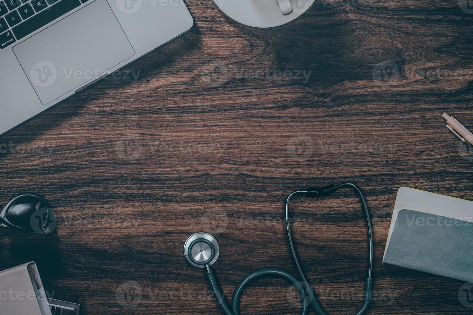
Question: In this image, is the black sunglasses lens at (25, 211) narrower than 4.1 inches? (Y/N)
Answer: Y

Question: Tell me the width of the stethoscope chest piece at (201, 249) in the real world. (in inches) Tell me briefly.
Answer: Roughly 1.8 inches.

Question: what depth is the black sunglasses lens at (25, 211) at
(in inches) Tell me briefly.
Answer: Maybe 17.6 inches.

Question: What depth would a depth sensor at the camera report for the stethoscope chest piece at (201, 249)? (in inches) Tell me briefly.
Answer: Around 17.9 inches.

